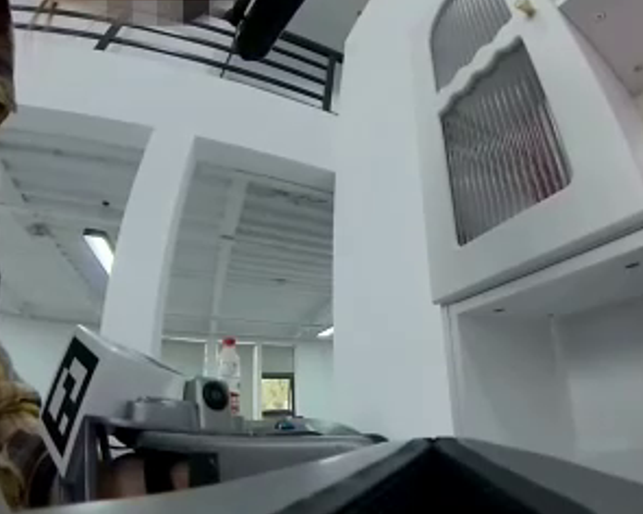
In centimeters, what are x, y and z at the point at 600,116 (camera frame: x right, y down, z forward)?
(23.9, -13.4, 21.0)

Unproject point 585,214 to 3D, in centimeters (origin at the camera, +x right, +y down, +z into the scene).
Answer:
(22.0, -3.9, 21.8)

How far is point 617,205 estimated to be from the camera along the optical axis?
0.189 metres

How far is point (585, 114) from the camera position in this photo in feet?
0.741

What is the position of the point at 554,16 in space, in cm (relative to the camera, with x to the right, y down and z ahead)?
(24.6, -29.3, 26.8)

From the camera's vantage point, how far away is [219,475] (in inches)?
5.14

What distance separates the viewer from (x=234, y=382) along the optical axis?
32.75 inches

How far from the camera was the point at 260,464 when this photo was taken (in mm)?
129

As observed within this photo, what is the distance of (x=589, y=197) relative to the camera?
0.708 feet

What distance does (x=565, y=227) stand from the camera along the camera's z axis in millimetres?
236

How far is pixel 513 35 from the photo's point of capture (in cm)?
32.9

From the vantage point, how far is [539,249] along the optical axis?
10.33 inches
